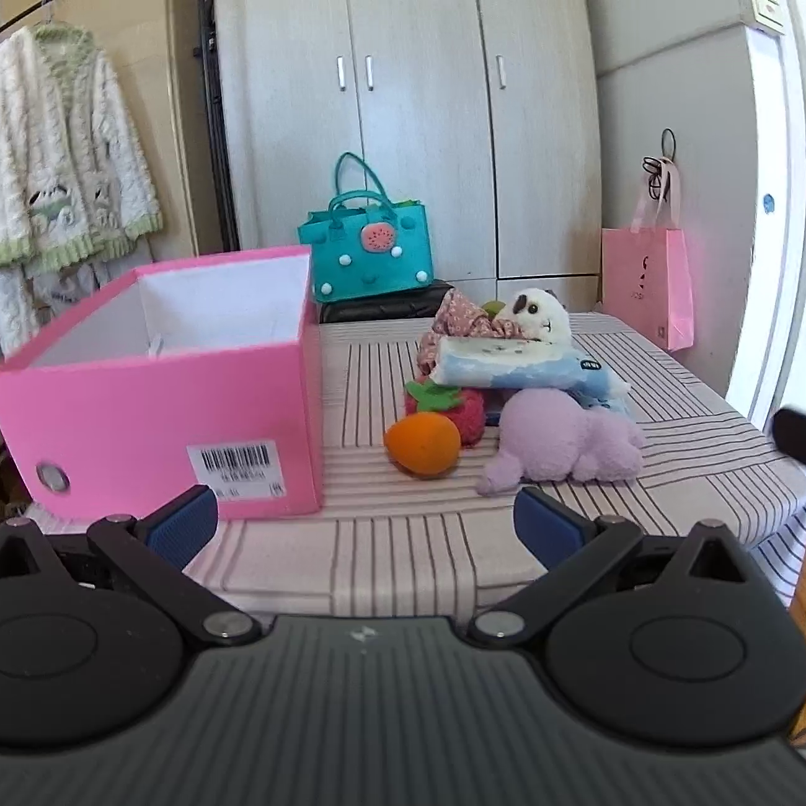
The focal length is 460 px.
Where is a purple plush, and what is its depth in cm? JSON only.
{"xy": [549, 438], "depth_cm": 26.8}
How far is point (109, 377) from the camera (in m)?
0.216
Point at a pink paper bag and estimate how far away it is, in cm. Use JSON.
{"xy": [645, 261], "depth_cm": 89.2}
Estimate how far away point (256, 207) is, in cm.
115.0
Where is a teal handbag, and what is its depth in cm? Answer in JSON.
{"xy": [370, 250], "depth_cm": 102.4}
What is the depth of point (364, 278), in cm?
107.1
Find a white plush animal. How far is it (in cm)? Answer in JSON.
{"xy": [535, 309], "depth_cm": 38.6}
